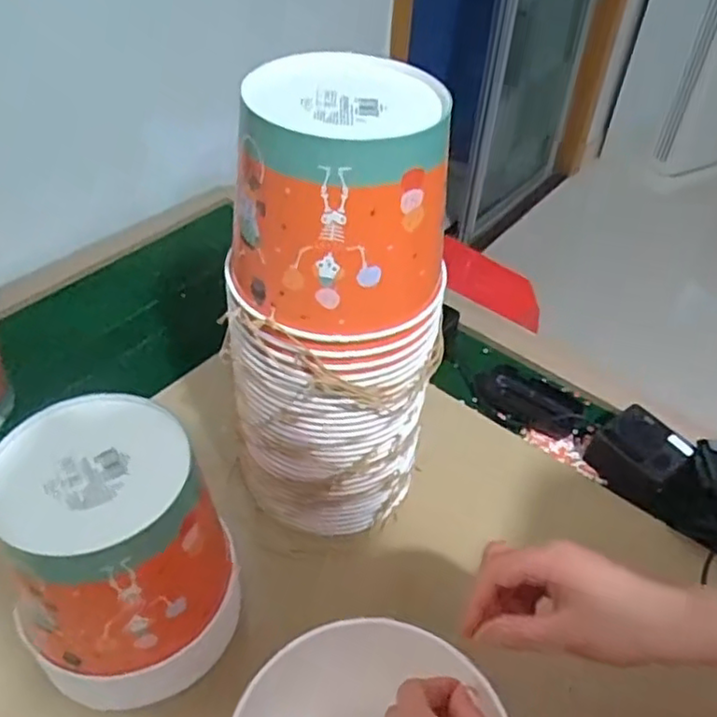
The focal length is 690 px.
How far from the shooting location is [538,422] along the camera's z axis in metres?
0.740

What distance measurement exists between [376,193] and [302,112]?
0.075 m

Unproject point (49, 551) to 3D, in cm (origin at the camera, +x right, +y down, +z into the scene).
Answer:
(-18.0, 11.2, 39.9)

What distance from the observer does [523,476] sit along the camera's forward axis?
0.690 m

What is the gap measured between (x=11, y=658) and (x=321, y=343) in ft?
1.147

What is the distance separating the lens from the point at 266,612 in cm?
58.7

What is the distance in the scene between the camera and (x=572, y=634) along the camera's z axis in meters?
0.377

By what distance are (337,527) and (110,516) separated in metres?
0.245

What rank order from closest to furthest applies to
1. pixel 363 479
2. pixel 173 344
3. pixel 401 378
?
pixel 401 378, pixel 363 479, pixel 173 344

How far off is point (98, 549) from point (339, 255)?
8.90 inches

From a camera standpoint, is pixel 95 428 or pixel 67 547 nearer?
pixel 67 547

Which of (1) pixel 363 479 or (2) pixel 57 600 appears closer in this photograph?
(2) pixel 57 600

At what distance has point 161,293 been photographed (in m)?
0.864

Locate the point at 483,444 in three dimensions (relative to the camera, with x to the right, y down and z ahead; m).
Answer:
(0.130, 0.090, 0.713)

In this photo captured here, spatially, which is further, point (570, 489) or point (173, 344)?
point (173, 344)

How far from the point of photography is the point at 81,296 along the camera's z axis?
820 millimetres

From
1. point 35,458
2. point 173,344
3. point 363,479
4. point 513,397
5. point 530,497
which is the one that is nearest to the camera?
point 35,458

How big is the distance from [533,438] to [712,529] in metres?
0.186

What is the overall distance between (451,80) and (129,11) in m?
1.321

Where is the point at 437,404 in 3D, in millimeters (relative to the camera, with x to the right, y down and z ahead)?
(85, 50, 737)

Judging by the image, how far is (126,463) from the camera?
0.458 meters

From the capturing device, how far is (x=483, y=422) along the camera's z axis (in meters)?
0.737

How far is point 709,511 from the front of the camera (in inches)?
25.19
